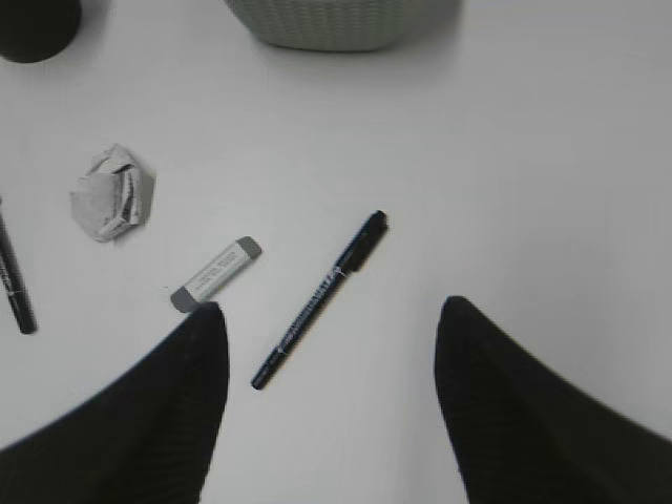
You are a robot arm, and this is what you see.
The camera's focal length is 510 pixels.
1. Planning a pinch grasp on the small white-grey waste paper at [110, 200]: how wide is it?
Roughly 5.7 centimeters
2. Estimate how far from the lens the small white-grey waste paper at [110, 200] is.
Roughly 34.1 centimeters
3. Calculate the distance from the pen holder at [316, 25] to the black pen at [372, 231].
Roughly 13.8 centimeters
